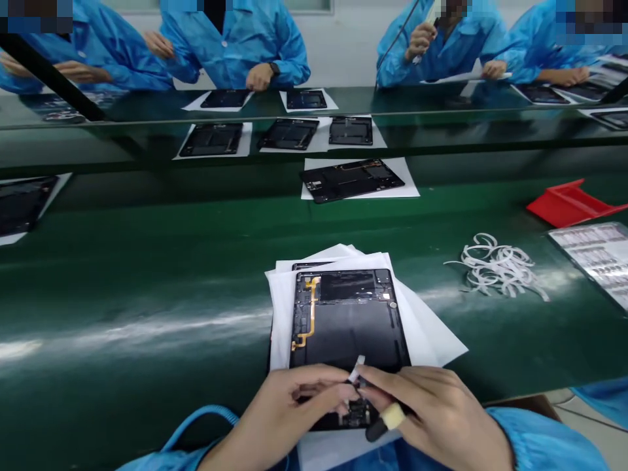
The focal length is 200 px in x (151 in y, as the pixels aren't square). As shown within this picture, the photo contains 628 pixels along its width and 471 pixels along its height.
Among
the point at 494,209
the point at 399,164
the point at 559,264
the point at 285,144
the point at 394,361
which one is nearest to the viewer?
the point at 394,361

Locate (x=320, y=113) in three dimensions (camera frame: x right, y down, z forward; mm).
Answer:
(26, -602, 757)

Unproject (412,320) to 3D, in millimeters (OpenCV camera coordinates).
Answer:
(145, 168, 285)

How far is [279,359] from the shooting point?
0.286m

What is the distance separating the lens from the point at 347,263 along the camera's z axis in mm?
349

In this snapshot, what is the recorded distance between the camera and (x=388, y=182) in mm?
492

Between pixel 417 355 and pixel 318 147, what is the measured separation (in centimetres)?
67.0

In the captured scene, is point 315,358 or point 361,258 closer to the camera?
point 315,358

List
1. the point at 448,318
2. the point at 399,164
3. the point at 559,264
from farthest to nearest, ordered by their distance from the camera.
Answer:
the point at 399,164
the point at 559,264
the point at 448,318

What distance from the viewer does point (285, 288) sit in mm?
332

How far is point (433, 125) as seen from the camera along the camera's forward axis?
2.826ft

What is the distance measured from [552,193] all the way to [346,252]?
0.444 m

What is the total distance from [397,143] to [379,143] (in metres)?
0.413

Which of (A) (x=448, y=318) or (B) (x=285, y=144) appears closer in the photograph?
(A) (x=448, y=318)

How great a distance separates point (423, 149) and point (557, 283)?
627 mm

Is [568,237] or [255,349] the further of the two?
[568,237]

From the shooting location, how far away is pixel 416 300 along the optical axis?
0.307 metres

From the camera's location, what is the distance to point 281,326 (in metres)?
0.304

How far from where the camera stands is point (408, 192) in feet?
1.525

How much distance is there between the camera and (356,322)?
0.958 feet

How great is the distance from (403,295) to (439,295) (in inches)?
2.80

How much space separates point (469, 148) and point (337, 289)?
985mm

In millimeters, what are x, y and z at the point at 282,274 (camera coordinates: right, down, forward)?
(-51, 87, 350)
